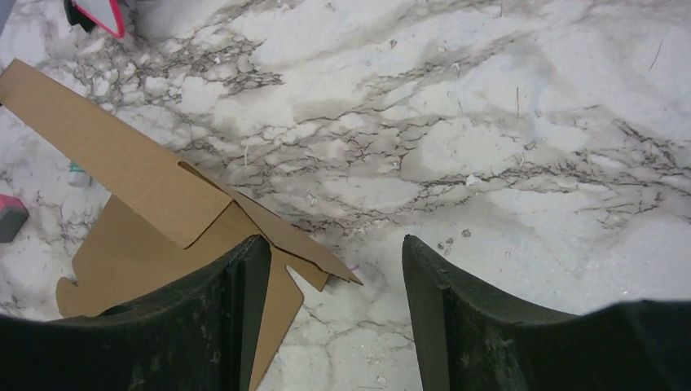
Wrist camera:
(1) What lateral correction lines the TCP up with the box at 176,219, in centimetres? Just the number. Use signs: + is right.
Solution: -6.3
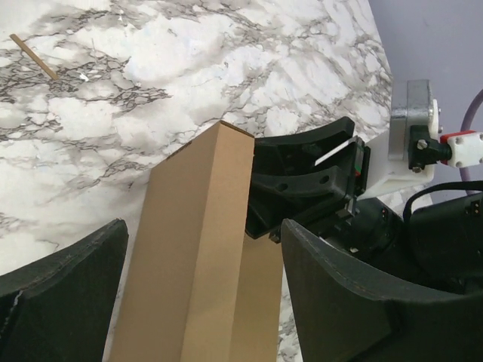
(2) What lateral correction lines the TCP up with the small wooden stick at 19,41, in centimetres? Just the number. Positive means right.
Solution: -16.7
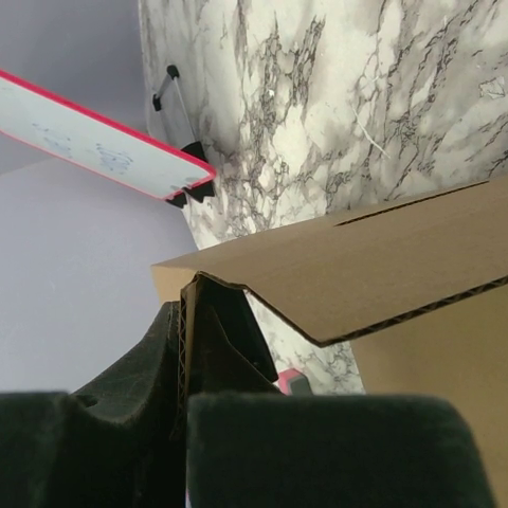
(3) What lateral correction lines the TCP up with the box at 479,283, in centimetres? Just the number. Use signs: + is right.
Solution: 5.3
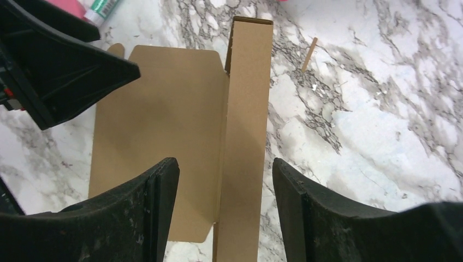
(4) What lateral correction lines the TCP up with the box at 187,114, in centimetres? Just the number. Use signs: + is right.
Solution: -5.2
